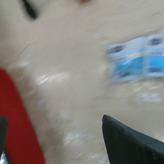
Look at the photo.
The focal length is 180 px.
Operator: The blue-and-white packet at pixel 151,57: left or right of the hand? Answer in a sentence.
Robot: The blue-and-white packet at pixel 151,57 is positioned to the gripper's right.
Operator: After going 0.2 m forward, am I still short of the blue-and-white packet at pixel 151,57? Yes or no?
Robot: no
